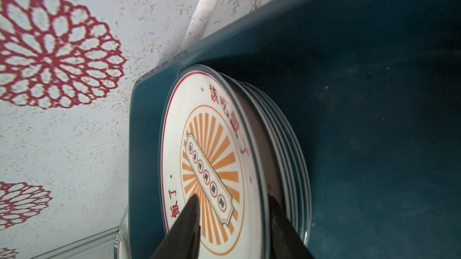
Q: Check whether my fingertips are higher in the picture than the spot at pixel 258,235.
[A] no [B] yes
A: B
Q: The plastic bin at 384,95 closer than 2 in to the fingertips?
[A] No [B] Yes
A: A
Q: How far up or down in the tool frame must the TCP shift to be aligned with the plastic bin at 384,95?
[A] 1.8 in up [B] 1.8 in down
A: A
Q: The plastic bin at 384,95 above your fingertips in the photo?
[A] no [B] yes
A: B
